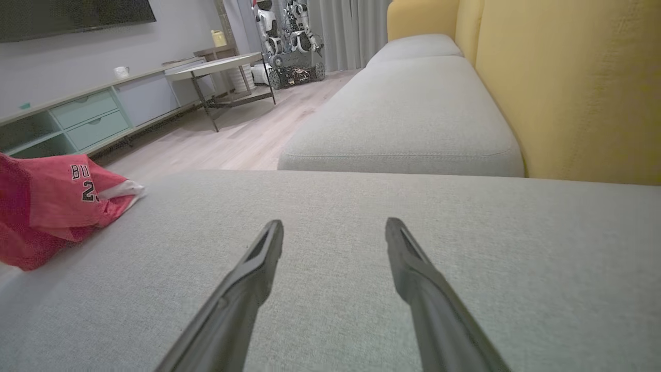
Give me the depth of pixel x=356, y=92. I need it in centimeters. 90.4
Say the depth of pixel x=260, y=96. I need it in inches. 96.4
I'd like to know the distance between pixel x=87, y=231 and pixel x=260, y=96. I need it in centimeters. 234.3
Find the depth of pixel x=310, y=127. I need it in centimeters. 69.3
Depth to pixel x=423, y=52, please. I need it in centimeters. 150.6
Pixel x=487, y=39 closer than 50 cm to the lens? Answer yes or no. no
